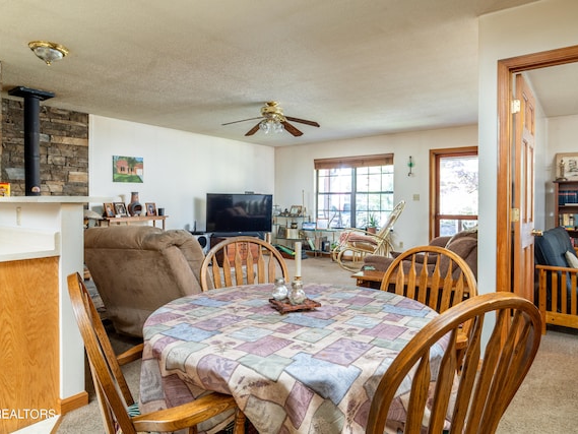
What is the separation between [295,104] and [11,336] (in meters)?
3.83

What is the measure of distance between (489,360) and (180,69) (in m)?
3.64

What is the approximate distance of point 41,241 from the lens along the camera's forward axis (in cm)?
206

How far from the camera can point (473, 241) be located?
280cm

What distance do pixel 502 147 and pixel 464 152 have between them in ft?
13.4

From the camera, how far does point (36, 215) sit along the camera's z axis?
7.12ft

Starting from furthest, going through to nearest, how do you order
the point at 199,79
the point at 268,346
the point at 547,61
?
the point at 199,79 > the point at 547,61 > the point at 268,346

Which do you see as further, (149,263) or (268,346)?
(149,263)

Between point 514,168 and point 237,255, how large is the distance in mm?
1937

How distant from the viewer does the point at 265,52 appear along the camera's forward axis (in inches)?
126

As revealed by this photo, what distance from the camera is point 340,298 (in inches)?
62.8

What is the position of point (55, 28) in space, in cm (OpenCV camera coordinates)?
(-171, -137, 281)

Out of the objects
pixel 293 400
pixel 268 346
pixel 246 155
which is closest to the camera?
pixel 293 400

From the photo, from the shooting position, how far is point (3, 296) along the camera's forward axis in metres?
1.82

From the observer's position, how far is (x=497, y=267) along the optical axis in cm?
245

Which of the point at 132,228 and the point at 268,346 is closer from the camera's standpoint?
the point at 268,346

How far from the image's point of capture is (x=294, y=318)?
1307 millimetres

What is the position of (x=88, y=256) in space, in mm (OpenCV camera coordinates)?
(-1436, 285, 2752)

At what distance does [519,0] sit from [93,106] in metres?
4.74

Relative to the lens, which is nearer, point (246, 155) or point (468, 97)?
point (468, 97)

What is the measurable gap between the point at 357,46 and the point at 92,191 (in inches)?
168

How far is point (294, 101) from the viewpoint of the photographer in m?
4.66

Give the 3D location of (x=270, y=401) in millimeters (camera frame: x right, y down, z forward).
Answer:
(-42, 428, 888)
